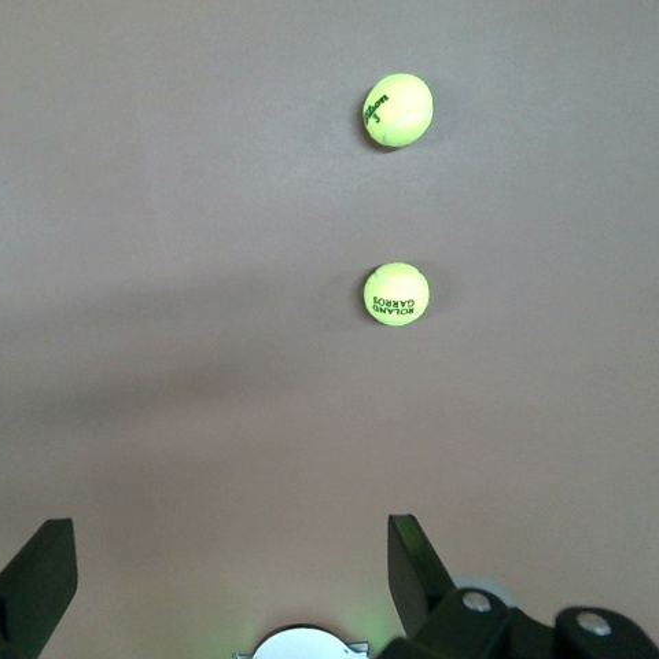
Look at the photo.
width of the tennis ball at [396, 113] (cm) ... 6.6
